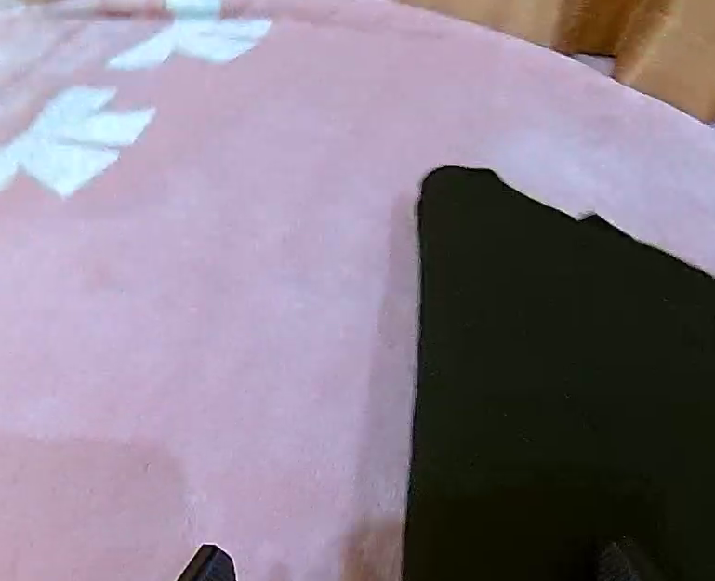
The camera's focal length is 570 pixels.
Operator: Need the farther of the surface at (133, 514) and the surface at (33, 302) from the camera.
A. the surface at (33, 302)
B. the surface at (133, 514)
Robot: A. the surface at (33, 302)
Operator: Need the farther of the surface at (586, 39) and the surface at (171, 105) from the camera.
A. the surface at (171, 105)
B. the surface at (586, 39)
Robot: B. the surface at (586, 39)
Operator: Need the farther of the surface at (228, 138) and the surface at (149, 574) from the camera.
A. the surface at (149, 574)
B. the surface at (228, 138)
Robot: B. the surface at (228, 138)
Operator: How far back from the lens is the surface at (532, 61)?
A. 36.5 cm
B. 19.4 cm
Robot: A. 36.5 cm
